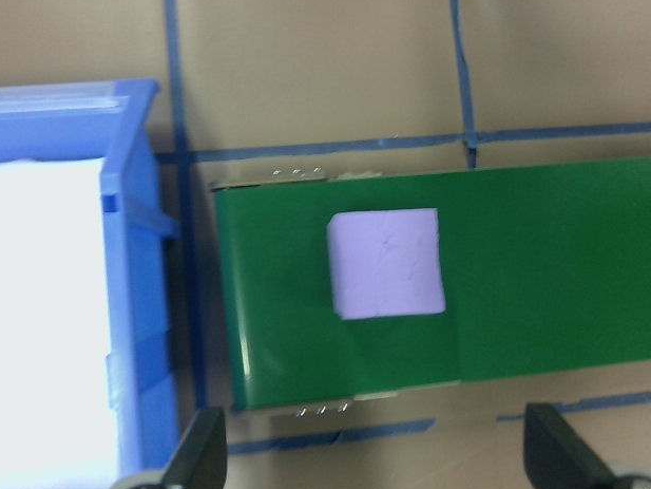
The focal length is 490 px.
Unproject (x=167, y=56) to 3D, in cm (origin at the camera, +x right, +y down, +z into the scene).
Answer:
(-13.1, -15.5, 40.5)

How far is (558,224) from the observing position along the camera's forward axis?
1.126ft

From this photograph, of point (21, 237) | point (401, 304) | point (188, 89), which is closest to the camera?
point (401, 304)

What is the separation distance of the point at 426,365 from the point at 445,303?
4.4 cm

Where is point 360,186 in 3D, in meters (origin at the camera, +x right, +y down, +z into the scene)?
(0.024, -0.040, 0.336)

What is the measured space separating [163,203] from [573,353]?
0.328 meters

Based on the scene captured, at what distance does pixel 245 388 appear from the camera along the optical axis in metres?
0.324

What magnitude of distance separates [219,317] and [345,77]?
22.5cm

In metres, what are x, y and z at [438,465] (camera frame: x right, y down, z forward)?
(0.092, 0.179, 0.396)

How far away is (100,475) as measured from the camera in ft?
1.143

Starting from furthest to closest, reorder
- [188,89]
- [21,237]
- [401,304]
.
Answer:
[188,89] → [21,237] → [401,304]

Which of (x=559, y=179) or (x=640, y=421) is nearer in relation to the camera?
(x=559, y=179)

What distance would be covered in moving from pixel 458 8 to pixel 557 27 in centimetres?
9.1

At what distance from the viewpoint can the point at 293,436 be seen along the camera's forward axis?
0.391 meters

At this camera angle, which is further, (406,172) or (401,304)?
(406,172)

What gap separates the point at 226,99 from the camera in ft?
1.330

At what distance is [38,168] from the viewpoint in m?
0.362

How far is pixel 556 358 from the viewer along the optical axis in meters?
0.335

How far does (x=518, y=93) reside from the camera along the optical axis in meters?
0.421

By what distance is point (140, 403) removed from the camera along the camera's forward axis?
261mm

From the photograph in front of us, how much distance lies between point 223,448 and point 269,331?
0.615ft

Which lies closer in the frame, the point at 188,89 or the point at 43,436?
the point at 43,436

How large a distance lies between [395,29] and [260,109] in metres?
0.136
